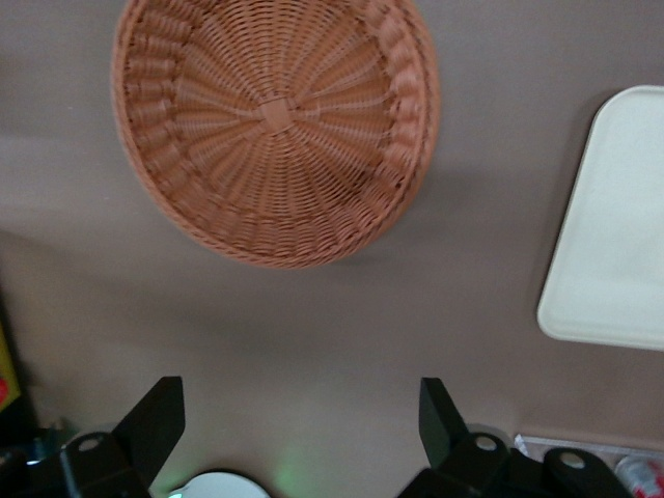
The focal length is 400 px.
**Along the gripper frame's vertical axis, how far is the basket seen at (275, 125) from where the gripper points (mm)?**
up by 140

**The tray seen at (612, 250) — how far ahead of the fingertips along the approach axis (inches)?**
10.3

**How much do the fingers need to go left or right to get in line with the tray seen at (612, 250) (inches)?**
right by 12.0

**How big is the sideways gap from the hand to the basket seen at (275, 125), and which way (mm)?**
left by 46

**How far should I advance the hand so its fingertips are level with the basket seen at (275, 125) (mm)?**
268

